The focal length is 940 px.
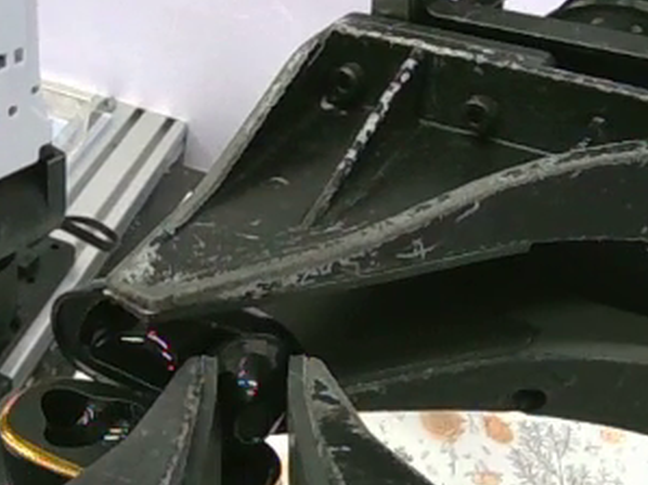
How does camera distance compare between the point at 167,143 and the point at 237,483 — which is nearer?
the point at 237,483

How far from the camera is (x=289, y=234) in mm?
173

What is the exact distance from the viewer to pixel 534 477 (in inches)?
23.88

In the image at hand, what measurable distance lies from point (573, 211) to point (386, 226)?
0.113ft

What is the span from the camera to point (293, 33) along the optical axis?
0.771 m

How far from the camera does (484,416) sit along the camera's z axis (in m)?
0.638

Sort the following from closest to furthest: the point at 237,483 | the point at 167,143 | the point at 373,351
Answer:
the point at 237,483 < the point at 373,351 < the point at 167,143

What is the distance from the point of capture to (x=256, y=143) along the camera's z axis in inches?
7.53

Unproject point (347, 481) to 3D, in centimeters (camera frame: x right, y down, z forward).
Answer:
(0.2, 2.3, 9.2)

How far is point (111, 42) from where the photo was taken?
32.06 inches

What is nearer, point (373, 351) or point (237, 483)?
point (237, 483)

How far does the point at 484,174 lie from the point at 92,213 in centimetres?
56.5

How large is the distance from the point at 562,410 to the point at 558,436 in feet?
1.510

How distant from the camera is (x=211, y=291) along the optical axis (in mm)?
164

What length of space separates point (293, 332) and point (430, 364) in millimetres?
31

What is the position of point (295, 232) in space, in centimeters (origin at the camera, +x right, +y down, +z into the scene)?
(-0.6, -0.2, 17.4)

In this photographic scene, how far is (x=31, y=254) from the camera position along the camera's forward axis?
2.068 ft

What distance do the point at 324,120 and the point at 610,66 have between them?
2.33 inches

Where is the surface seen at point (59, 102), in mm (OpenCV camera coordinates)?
(-236, -124, 820)

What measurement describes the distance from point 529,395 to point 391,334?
0.125 feet

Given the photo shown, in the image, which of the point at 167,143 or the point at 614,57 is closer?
the point at 614,57

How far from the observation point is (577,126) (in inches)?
7.39

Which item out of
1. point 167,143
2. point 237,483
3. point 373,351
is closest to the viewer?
point 237,483
